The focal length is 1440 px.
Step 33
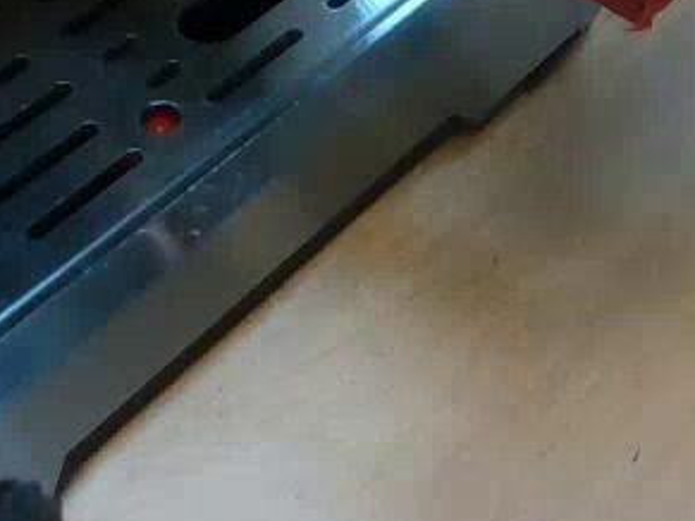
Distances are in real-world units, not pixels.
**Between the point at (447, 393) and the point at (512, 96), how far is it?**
11.9 centimetres

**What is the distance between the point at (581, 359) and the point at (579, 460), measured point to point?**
3.3 centimetres

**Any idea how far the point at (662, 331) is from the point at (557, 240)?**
4.4 centimetres

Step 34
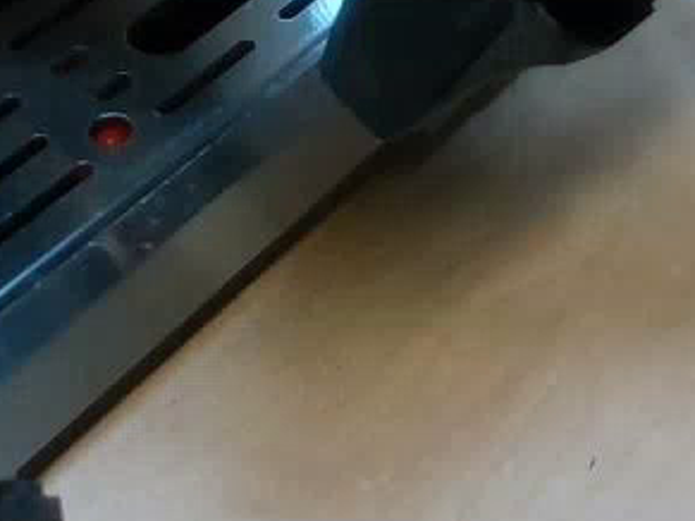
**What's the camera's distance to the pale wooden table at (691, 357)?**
40.4 centimetres

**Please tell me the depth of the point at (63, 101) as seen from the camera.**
38.8 centimetres

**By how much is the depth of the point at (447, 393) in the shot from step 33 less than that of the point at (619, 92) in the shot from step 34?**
8.1 centimetres

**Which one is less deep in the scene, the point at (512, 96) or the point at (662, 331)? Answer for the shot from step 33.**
the point at (662, 331)

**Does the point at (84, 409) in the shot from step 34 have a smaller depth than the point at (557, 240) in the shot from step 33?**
yep

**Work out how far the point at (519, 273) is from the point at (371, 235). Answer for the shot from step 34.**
4.6 centimetres

